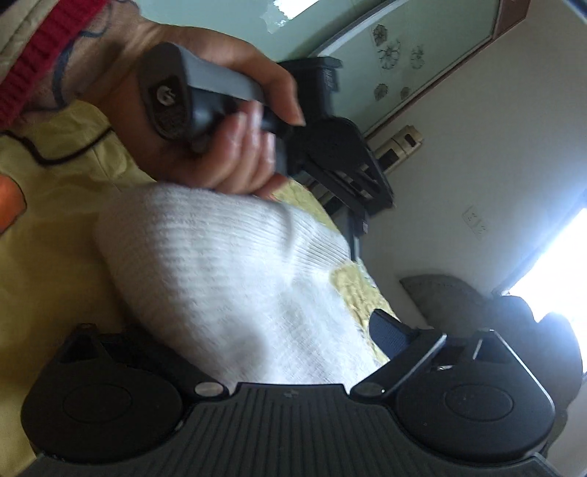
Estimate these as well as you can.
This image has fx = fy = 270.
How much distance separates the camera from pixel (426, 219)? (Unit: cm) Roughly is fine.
132 centimetres

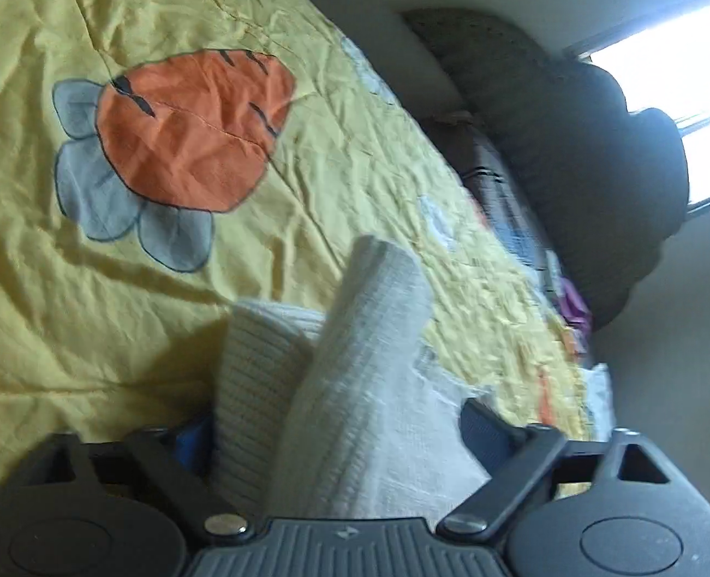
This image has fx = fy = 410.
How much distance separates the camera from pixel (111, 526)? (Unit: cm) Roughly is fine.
5 centimetres

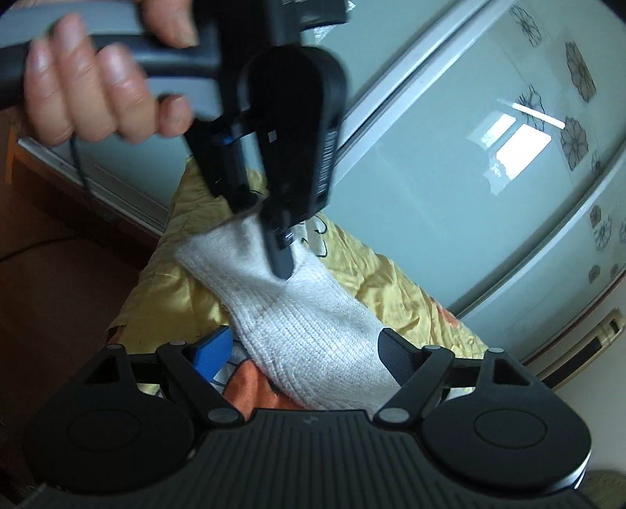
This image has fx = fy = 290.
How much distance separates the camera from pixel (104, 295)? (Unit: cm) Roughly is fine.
65 centimetres

